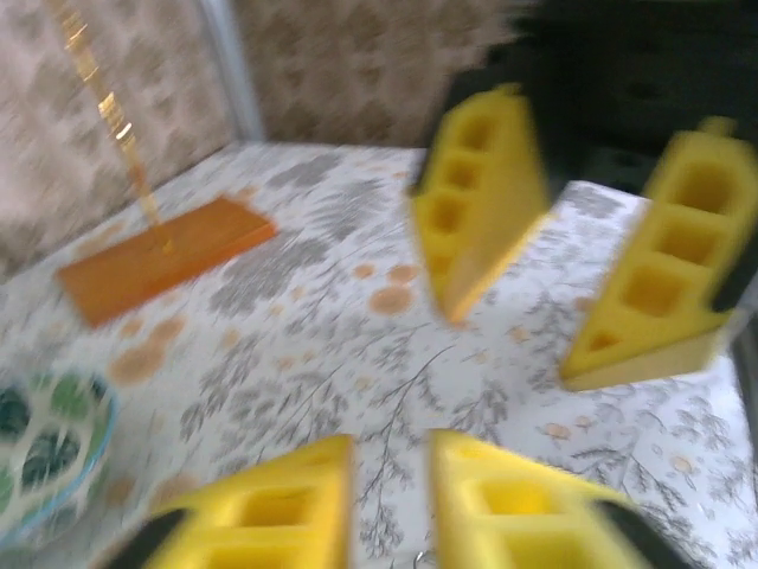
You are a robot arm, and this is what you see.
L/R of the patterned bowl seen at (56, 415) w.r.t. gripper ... Left.
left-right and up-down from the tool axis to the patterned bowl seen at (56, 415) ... Left 8.7 in; down 5.5 in.
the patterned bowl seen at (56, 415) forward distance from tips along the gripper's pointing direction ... 6.5 in.
